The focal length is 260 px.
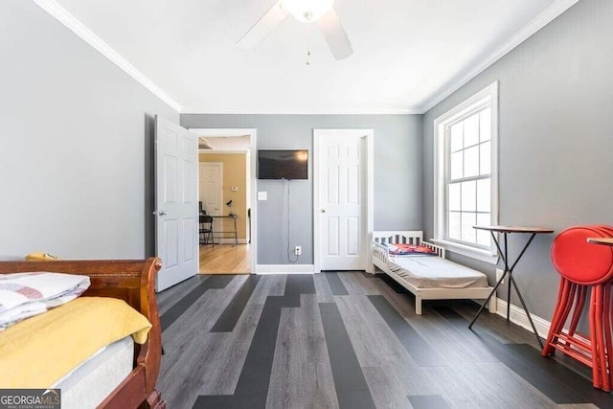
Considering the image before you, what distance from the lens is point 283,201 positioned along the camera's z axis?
12.4 ft

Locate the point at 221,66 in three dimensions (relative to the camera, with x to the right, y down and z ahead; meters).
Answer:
(-0.86, -1.39, 2.61)

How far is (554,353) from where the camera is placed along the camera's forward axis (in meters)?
1.75

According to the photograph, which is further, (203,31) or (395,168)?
(395,168)

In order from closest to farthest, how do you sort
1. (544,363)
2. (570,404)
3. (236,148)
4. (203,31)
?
(570,404) < (544,363) < (203,31) < (236,148)

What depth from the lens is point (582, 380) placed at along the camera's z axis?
4.89ft

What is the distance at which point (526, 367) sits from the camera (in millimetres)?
1616

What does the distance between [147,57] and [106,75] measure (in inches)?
15.5

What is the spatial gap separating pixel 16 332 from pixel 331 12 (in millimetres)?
1881

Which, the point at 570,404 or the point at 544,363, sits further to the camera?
the point at 544,363

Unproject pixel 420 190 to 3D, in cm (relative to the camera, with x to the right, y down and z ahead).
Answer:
(167, -21, 381)

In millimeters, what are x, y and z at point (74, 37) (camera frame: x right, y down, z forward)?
(-1807, -1297, 2012)

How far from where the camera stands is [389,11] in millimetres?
1851

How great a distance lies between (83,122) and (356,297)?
9.82 feet

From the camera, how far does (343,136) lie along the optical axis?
385 cm

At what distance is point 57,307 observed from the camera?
984 millimetres

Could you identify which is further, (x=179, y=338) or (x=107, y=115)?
(x=107, y=115)

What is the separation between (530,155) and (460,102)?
3.79 feet

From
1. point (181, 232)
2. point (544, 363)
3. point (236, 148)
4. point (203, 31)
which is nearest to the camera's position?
point (544, 363)

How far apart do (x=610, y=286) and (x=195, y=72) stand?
3.67m

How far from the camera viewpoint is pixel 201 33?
2082mm

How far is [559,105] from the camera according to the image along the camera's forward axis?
6.05ft

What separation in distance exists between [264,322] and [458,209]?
2559 mm
